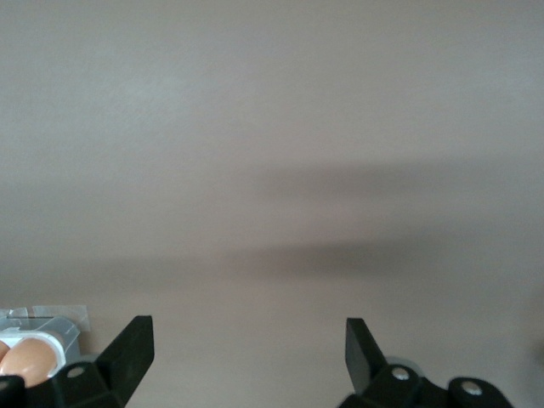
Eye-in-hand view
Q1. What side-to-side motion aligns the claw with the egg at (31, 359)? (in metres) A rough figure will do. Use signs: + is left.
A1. +0.21

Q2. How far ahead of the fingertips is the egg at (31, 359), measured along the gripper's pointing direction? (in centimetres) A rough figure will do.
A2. 13

